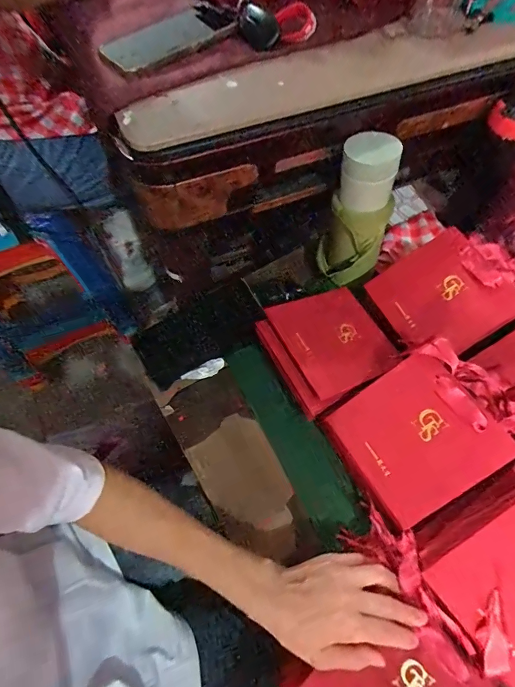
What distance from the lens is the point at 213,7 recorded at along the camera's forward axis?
552mm

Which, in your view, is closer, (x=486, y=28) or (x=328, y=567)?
(x=328, y=567)

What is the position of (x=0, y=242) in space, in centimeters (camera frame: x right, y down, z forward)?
(-49.5, -19.6, 75.3)

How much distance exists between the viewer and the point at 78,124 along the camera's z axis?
0.68m

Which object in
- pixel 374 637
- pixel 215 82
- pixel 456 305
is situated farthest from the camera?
pixel 456 305

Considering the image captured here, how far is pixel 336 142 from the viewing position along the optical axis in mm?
471

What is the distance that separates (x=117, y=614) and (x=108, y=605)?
0.02m

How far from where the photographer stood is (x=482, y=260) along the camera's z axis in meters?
0.49

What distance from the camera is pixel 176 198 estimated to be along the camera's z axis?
0.46 m

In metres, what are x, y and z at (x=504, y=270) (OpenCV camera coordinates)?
(0.317, -0.094, 0.494)

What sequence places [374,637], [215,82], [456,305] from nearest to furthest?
[374,637] → [215,82] → [456,305]

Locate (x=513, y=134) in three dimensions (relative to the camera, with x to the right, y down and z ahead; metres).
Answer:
(0.355, -0.290, 0.535)

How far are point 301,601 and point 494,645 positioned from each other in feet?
0.55

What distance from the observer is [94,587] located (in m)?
0.45

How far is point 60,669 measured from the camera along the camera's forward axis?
39.3cm

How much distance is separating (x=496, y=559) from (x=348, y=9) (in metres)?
0.68

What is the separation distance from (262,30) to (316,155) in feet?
0.65

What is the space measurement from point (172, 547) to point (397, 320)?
37.6 centimetres

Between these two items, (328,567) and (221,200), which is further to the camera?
(221,200)

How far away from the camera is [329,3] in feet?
1.70

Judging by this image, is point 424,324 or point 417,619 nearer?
point 417,619

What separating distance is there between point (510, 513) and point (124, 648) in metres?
0.44

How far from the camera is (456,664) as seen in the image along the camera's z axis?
35.5 cm
